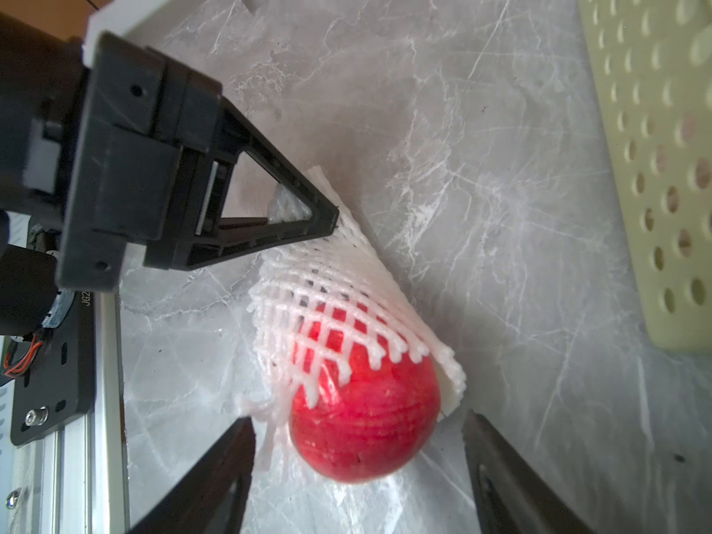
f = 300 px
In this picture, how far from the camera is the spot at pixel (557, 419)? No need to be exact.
Approx. 129 mm
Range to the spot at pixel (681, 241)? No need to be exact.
Approx. 98 mm
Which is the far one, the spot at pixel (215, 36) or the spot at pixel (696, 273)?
The spot at pixel (215, 36)
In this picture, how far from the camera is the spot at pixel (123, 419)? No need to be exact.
Approx. 210 mm
